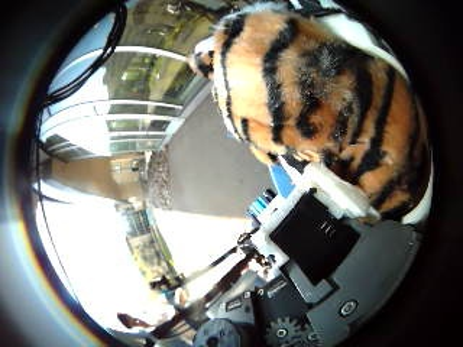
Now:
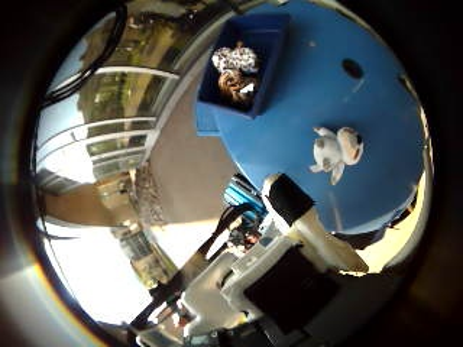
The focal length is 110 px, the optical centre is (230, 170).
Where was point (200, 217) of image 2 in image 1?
[208, 212]
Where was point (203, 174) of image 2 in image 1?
[220, 172]
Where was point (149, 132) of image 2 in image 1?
[173, 119]
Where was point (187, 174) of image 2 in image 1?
[204, 168]
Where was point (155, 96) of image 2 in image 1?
[186, 84]
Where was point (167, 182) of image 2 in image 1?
[181, 171]
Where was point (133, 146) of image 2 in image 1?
[154, 130]
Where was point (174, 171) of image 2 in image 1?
[191, 162]
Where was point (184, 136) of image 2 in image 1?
[208, 130]
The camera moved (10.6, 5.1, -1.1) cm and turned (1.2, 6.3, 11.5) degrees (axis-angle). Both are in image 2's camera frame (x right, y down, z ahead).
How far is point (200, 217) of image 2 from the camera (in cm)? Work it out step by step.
In image 1: (208, 212)
Lens distortion: small
Corrected for the turn = (208, 212) rotated by (-1.2, -6.3, -11.5) degrees = (204, 221)
Disparity in x = 204 - 200 = 4 px, too small to triangulate
Estimated depth ~ 208.3 cm
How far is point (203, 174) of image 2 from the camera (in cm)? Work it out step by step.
In image 1: (220, 172)
Lens distortion: small
Corrected for the turn = (220, 172) rotated by (-1.2, -6.3, -11.5) degrees = (209, 178)
Disparity in x = 209 - 203 = 6 px, too small to triangulate
Estimated depth ~ 171.2 cm
